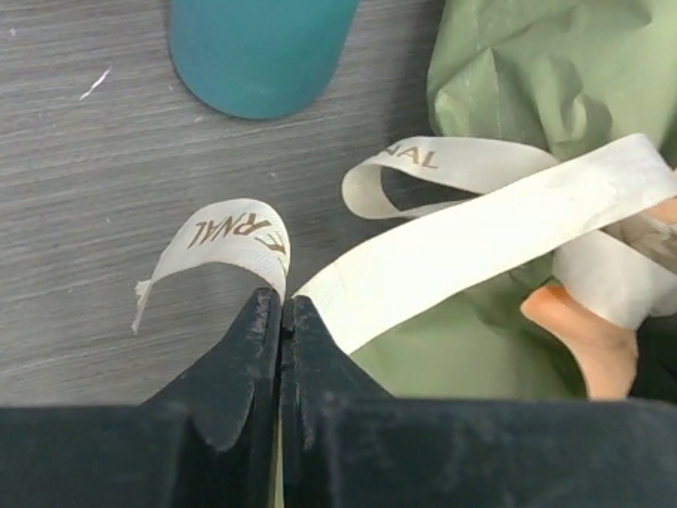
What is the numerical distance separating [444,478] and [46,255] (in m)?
0.34

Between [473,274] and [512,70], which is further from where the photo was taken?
[512,70]

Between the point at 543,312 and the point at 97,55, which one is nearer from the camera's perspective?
the point at 543,312

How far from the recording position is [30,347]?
1.058ft

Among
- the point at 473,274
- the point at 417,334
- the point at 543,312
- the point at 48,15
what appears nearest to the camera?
the point at 473,274

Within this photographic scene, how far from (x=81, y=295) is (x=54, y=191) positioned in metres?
0.06

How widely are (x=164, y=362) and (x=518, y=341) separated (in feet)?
0.59

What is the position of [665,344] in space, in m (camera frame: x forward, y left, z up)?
(0.229, -0.111, -0.031)

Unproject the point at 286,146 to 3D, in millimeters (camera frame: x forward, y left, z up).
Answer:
(374, 31, 63)

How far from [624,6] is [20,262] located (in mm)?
316

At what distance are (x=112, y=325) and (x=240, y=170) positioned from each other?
0.364 ft

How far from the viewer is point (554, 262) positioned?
0.798 ft

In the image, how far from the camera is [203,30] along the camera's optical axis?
0.969 feet

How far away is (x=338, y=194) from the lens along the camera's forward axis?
37.6 cm

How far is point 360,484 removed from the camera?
0.03m

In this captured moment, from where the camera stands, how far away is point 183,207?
0.35 metres

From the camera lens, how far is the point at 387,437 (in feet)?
0.11

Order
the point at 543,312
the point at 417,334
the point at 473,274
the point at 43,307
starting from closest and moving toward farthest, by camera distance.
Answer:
1. the point at 473,274
2. the point at 543,312
3. the point at 417,334
4. the point at 43,307

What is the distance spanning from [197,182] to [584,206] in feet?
0.72

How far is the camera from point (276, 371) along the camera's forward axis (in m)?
0.10

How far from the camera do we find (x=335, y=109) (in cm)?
38.5

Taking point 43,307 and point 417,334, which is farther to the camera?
point 43,307

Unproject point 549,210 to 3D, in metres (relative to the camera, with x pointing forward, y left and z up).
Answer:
(0.200, -0.064, 0.013)
